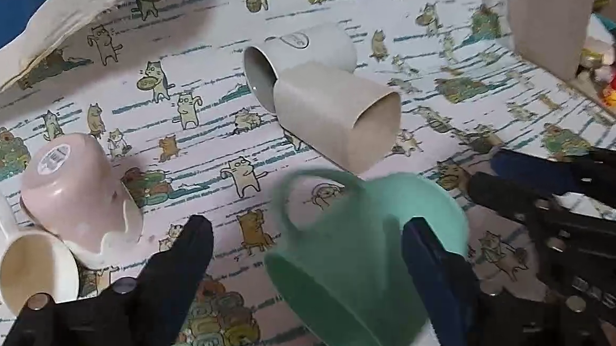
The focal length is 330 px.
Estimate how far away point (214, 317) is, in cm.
19.0
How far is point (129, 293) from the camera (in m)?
0.070
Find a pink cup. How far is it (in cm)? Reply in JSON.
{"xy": [72, 193], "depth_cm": 18.2}
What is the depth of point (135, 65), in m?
0.348
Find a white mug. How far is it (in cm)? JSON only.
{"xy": [325, 43], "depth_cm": 34.1}
